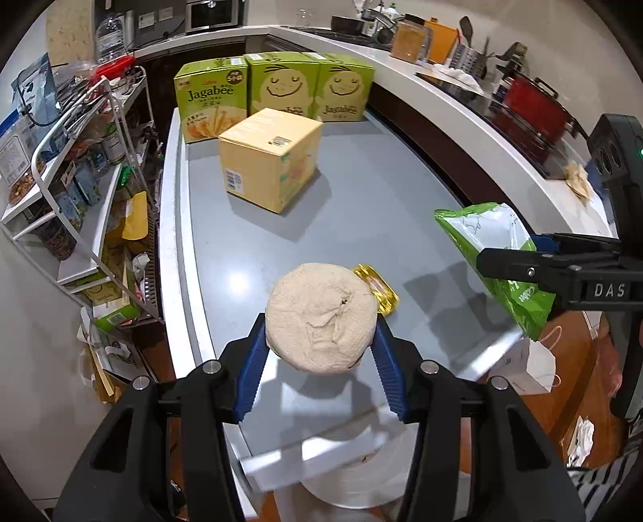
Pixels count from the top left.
- Need the farther of the surface at [421, 203] and the surface at [371, 329] from the camera.
Options: the surface at [421, 203] | the surface at [371, 329]
- the surface at [421, 203]
- Please report the distance between the lens and the surface at [456, 183].
Options: 135 centimetres | 64 centimetres | 283 centimetres | 31 centimetres
- 31 centimetres
- Camera-to-surface at [412, 324] range?
Options: 118 centimetres | 66 centimetres | 21 centimetres | 37 centimetres
- 21 centimetres
- Determine whether the surface at [301, 128] or the surface at [357, 324] is closer to the camera.
Options: the surface at [357, 324] | the surface at [301, 128]
- the surface at [357, 324]
